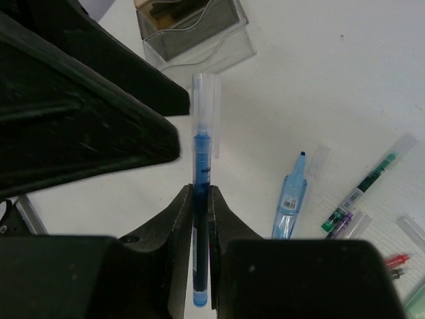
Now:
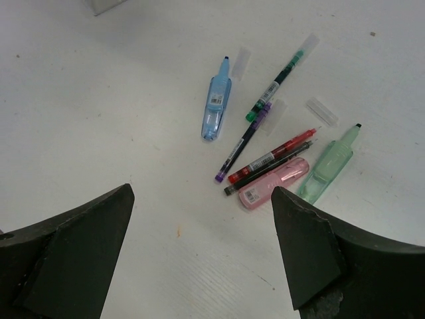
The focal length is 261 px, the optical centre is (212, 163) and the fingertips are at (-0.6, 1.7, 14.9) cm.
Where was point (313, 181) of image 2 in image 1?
out of view
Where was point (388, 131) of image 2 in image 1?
out of view
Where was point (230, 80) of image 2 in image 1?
[305, 180]
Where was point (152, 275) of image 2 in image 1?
out of view
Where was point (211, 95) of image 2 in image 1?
[284, 197]
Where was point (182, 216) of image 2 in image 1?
out of view
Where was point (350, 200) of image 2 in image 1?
out of view
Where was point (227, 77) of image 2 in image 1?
[302, 178]
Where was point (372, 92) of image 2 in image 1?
out of view
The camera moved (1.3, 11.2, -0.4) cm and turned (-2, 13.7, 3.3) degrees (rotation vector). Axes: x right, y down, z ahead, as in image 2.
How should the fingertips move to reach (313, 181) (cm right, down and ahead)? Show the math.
In image 1: out of view, so can't triangulate
Estimated depth ≈ 28.4 cm
Right of the camera = (x - centre x) · depth / focal length = (313 - 212) · 28.4 / 261 = 11.0 cm
Down from the camera = (y - centre y) · depth / focal length = (181 - 163) · 28.4 / 261 = 2.0 cm
From the fingertips = (right, down, depth) - fingertips = (11.0, 2.0, 28.4) - (-0.6, 1.7, 14.9) = (11.6, 0.3, 13.5) cm
Between the fingers? no
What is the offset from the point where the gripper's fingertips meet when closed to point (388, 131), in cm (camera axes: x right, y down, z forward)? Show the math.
In image 1: out of view, so can't triangulate
Estimated depth ≈ 29.1 cm
Right of the camera ≈ 19.9 cm
Down from the camera ≈ -3.6 cm
From the fingertips = (right, down, depth) - fingertips = (19.9, -3.6, 29.1) - (-0.6, 1.7, 14.9) = (20.5, -5.3, 14.2) cm
Between the fingers? no
